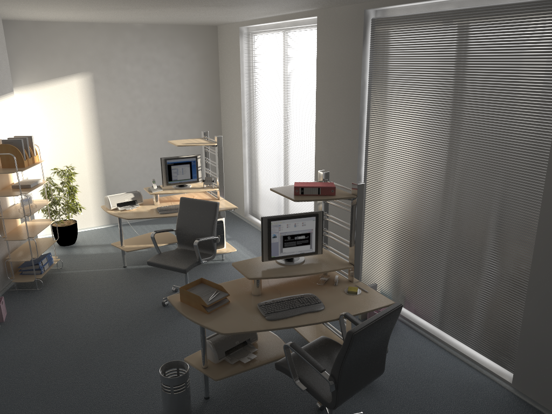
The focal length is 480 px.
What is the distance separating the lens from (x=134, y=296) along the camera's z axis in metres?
5.26

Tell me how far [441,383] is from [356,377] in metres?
1.29

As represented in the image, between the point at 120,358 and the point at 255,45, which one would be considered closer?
the point at 120,358

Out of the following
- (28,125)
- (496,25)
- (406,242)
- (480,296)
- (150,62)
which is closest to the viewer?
(496,25)

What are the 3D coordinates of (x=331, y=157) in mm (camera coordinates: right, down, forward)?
(627, -561, 5376)

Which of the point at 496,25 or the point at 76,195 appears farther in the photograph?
the point at 76,195

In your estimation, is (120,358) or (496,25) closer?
(496,25)

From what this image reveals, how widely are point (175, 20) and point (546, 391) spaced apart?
230 inches

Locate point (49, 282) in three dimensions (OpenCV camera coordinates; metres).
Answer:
(-2.66, 0.89, 5.61)

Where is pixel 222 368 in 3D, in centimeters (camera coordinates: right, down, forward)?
(-40, 121, 357)

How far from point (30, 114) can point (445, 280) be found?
226 inches

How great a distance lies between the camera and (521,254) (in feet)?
11.7

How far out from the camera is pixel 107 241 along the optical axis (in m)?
6.88

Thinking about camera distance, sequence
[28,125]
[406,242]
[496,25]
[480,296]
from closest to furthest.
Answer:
1. [496,25]
2. [480,296]
3. [406,242]
4. [28,125]

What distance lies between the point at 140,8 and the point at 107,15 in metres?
0.99

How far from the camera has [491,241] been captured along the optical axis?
12.4 feet

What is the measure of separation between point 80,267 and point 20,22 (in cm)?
329

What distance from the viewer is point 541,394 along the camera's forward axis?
3520 mm

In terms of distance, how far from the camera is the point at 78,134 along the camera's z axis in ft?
22.8

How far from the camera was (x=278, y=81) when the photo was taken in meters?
6.26

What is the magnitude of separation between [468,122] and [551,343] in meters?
1.74

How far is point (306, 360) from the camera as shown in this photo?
9.47 ft

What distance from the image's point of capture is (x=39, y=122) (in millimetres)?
6655
